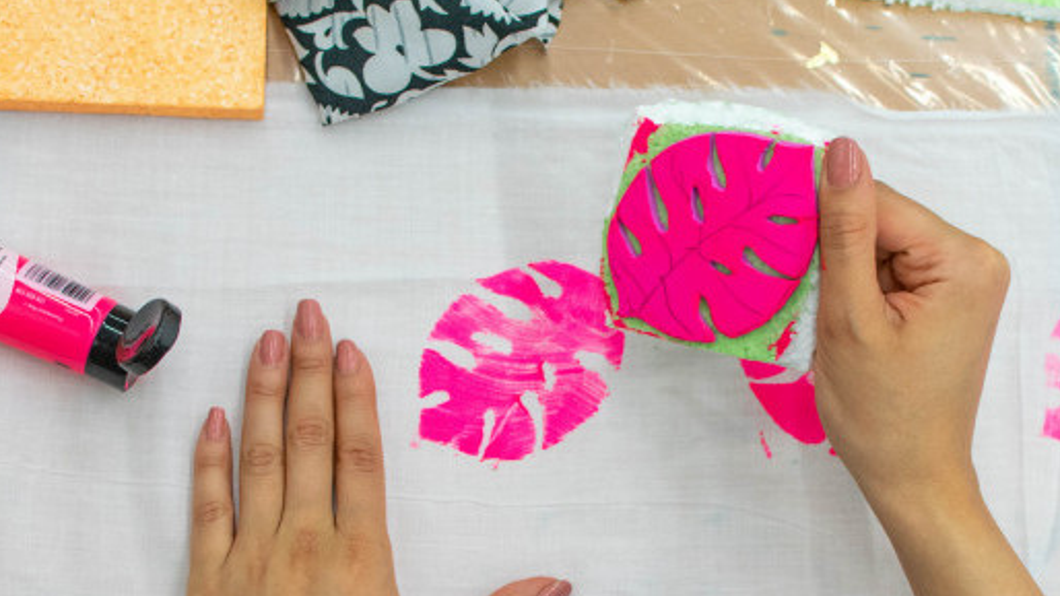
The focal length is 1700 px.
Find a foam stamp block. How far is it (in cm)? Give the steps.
Pixel: (718, 232)
Opposite edges: (704, 104), (731, 353)
Span in pixels = sqrt((731 - 704)^2 + (353 - 104)^2) = 250 px
Real span ≈ 9.0 cm
Distance = focal length * real span / span in pixels = 1700 * 9.0 / 250 = 61.2 cm
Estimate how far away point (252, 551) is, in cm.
62.5
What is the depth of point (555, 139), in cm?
66.9
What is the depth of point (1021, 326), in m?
0.674
